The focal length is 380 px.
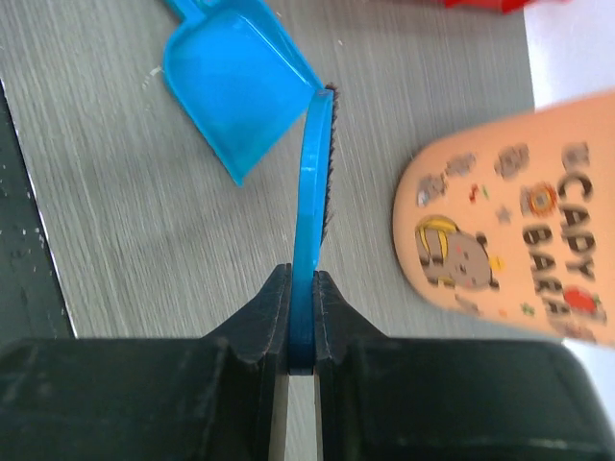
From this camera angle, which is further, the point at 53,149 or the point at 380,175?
the point at 380,175

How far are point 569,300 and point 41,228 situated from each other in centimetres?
36.7

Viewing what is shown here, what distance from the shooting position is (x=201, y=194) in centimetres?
29.7

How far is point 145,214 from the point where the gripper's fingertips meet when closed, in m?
0.172

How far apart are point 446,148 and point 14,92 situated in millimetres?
355

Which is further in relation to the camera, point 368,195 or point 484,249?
point 368,195

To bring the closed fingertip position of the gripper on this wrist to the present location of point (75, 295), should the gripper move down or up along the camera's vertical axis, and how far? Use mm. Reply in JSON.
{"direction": "down", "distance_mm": 25}

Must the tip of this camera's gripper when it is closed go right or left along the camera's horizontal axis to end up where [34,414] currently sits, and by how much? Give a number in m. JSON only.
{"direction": "left", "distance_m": 0.020}

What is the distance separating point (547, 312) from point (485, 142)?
0.507ft

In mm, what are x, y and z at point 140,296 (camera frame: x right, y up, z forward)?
(-122, -48, 271)

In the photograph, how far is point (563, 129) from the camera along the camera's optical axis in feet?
0.922

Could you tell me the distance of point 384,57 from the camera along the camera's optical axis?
414 millimetres

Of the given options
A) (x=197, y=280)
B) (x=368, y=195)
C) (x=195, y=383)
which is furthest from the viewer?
(x=368, y=195)

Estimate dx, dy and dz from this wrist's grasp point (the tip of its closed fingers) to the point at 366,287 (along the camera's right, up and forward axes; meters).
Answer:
(0.063, -0.043, 0.247)

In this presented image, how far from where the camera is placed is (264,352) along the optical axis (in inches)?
2.71

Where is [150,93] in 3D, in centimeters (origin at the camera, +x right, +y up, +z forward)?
(-11.7, 10.1, 27.5)

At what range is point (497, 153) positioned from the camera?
0.320 metres

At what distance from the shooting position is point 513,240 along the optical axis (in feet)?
0.959

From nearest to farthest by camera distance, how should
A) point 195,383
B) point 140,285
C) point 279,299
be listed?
1. point 195,383
2. point 279,299
3. point 140,285

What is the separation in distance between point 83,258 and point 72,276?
13mm

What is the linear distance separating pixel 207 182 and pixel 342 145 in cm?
14.7

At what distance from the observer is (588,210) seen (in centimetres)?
24.9

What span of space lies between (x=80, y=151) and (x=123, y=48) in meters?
0.081

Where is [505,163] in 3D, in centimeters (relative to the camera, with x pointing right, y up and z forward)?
(16.2, 5.5, 30.8)

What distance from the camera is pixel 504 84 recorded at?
21.98 inches

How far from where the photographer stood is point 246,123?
0.317m

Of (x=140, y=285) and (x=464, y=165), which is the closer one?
(x=140, y=285)
